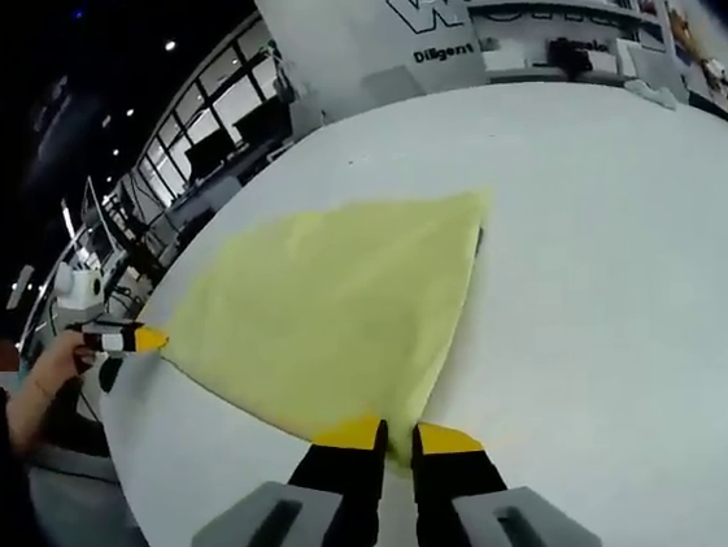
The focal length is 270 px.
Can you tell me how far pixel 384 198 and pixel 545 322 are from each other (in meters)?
0.214

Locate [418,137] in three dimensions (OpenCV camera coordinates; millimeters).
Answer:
(86, -233, 418)

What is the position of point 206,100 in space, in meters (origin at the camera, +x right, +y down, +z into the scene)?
(-2.553, -2.770, 3.176)

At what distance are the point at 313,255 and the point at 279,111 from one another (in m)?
2.612

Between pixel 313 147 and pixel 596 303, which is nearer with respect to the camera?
pixel 596 303

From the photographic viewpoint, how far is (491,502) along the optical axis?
0.145ft

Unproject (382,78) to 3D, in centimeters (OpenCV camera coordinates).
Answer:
(8.4, -136.5, 155.7)

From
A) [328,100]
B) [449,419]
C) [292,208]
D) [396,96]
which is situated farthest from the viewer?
[328,100]

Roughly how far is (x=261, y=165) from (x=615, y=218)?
239.6 centimetres

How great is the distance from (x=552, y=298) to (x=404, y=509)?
135 mm

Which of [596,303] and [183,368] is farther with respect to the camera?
[183,368]

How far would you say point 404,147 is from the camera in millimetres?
401

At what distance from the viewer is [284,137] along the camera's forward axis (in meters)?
2.235

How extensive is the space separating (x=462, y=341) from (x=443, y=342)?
13 millimetres

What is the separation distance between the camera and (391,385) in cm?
12.8

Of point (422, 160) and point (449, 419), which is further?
point (422, 160)

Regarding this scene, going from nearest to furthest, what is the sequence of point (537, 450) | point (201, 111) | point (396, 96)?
point (537, 450), point (396, 96), point (201, 111)

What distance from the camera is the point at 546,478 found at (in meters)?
0.069

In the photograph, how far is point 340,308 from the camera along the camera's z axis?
177 millimetres

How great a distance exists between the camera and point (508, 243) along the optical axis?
0.171 m

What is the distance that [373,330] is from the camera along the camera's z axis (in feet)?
0.508

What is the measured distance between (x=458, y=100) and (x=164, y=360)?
79.4 centimetres

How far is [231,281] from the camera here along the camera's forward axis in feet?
1.002
